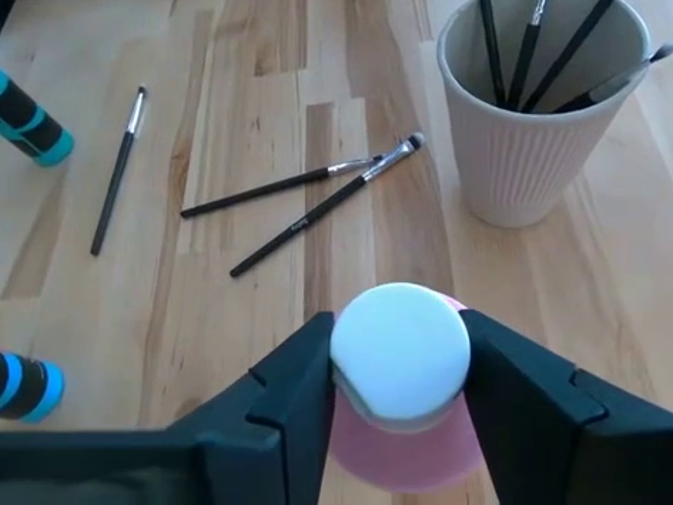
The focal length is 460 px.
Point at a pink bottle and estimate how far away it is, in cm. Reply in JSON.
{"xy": [405, 445], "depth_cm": 10.1}
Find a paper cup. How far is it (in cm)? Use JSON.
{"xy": [523, 153], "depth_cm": 19.5}
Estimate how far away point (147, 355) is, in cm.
27.5
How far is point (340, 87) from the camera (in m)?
0.35
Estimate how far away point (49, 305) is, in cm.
30.1
